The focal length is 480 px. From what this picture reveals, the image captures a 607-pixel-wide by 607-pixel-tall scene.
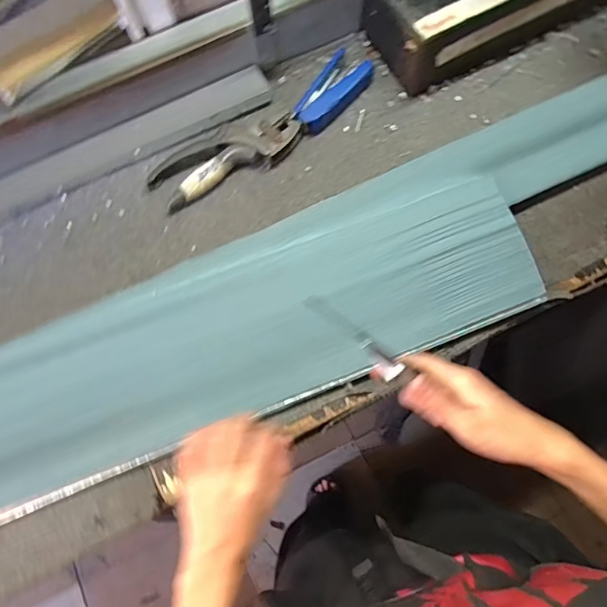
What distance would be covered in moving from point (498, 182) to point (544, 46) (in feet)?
0.803

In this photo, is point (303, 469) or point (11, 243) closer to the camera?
point (11, 243)

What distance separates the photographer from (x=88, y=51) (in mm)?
508

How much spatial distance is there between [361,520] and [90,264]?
864 millimetres

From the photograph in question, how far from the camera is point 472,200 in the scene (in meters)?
0.488

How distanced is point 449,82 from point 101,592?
1371mm

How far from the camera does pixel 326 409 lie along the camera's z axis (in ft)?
1.519

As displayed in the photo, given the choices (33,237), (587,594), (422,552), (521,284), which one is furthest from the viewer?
(33,237)

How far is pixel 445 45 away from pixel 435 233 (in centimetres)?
21.8

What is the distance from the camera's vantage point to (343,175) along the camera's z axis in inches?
21.38

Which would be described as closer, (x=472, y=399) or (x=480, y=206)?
(x=472, y=399)

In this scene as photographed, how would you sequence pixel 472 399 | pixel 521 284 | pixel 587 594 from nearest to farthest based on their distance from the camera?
pixel 587 594 → pixel 472 399 → pixel 521 284

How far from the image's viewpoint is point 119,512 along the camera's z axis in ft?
1.435

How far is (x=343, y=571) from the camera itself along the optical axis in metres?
0.487

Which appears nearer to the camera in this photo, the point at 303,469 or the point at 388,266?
the point at 388,266

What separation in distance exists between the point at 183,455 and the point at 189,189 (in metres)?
0.282

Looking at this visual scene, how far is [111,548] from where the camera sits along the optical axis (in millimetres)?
1254

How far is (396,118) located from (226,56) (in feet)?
0.678

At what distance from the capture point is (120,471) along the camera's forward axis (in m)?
0.438

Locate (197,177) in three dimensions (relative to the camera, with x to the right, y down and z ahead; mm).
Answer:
(-115, -137, 523)

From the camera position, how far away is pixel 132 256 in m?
0.515

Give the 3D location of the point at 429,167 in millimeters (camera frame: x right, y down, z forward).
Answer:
(132, -143, 505)

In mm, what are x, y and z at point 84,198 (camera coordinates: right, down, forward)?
(-243, -117, 536)
